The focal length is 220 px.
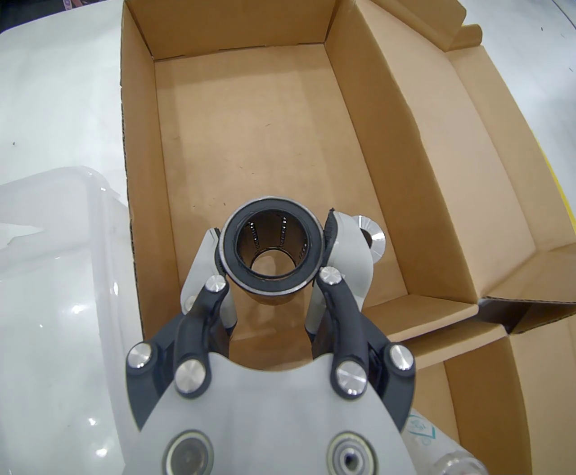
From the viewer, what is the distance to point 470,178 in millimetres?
180

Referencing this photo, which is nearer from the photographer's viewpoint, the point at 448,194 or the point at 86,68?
the point at 448,194

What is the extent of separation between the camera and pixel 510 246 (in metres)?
0.19

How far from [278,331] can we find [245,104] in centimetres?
23.0

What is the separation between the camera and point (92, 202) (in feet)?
0.34

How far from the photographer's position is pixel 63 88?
222 mm

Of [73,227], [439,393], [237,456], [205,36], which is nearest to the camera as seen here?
[237,456]

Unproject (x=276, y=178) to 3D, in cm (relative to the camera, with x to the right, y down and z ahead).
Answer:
(-0.6, -5.0, 21.5)

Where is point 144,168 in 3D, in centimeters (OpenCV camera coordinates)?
(-10.5, -4.5, 16.2)

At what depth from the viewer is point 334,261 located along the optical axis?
0.323ft

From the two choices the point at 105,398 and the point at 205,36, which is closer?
the point at 105,398

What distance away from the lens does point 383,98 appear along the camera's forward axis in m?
0.19

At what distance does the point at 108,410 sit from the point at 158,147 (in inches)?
9.11

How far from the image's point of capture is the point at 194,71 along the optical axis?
9.16 inches

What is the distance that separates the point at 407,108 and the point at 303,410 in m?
0.21

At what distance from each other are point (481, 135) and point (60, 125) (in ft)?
1.60

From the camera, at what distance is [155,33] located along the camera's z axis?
0.668 feet
